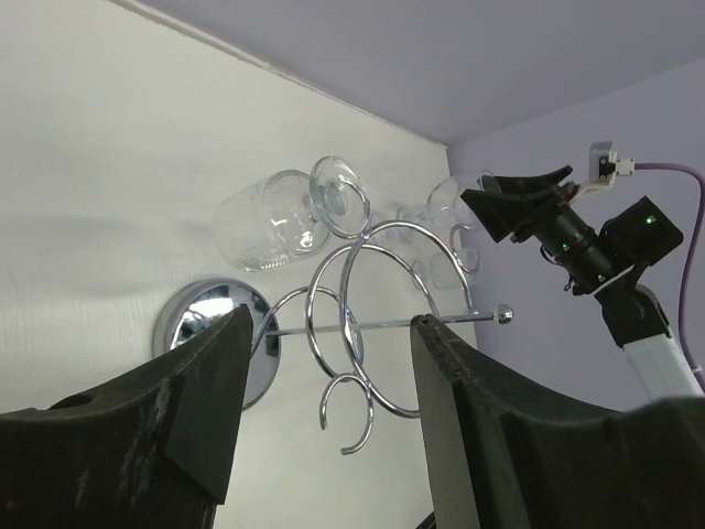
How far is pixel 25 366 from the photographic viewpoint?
0.328m

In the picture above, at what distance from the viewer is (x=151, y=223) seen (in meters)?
0.426

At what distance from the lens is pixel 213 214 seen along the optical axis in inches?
19.05

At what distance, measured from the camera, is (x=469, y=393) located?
0.079m

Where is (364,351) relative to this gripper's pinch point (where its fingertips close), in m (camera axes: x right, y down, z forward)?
(0.019, 0.104, 0.506)

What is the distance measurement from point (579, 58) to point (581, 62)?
0.015 metres

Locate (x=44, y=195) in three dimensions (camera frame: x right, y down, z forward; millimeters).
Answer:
(-259, -62, 356)

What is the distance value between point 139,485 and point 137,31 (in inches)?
20.29

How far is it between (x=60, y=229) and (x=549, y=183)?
564mm

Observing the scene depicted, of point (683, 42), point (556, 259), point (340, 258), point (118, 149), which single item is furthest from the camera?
point (683, 42)

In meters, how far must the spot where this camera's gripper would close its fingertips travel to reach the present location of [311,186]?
0.148

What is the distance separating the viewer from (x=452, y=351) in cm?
10.4

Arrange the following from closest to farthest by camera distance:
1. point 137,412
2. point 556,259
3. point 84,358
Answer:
point 137,412 < point 84,358 < point 556,259

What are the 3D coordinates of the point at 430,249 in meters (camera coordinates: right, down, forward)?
(0.152, -0.041, 0.880)

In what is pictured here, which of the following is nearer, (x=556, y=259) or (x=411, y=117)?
(x=556, y=259)

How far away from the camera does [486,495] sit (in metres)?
0.068

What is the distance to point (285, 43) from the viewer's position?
56.5 centimetres

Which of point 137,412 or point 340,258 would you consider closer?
point 137,412

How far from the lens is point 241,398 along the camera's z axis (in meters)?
0.114

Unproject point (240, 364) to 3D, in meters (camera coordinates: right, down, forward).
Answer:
(-0.030, 0.025, 0.113)

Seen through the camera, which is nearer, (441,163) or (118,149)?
(118,149)

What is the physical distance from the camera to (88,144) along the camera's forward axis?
390 mm

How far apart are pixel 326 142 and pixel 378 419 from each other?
432mm

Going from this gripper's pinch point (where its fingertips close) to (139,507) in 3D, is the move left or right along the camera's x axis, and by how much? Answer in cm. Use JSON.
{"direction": "left", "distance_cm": 2.7}

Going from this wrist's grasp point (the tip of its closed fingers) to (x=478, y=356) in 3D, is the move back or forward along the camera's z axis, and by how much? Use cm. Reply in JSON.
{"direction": "back", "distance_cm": 4.8}

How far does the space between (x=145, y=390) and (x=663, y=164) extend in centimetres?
93.2

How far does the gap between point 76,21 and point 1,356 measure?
1.013ft
